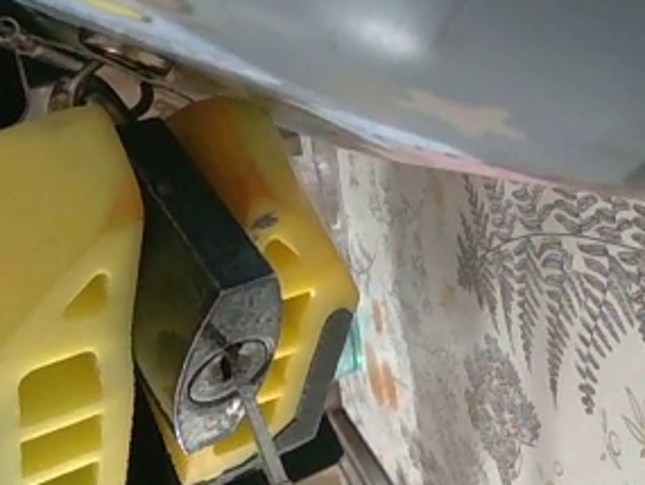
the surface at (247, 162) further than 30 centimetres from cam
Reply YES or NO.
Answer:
NO
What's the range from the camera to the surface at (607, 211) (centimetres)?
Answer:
about 20.9 centimetres
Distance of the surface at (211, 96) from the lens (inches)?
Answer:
about 4.2 inches
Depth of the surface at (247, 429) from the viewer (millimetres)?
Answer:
about 130 millimetres
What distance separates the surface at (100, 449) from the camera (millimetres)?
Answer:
about 116 millimetres
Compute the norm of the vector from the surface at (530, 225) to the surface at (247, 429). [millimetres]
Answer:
about 148 millimetres
